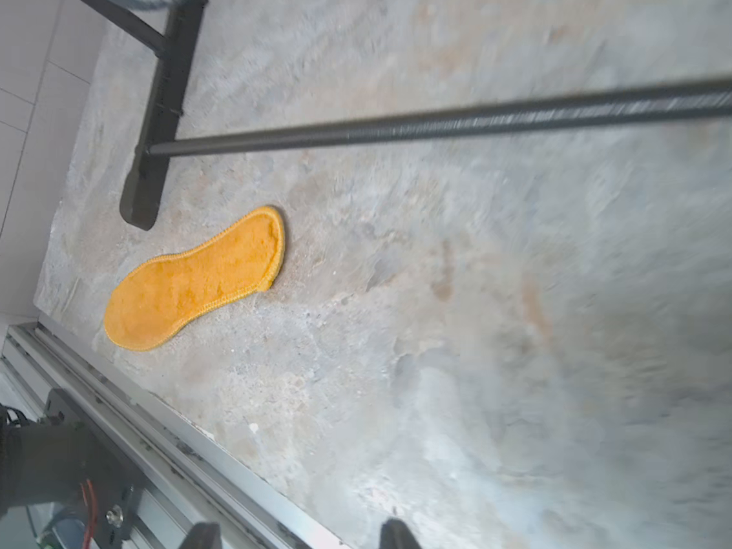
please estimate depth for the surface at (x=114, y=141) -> 48.8 cm
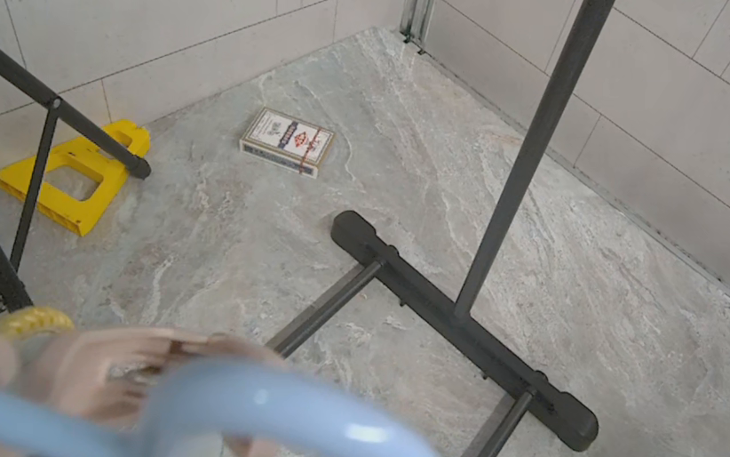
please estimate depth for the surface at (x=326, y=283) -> 59.7 cm
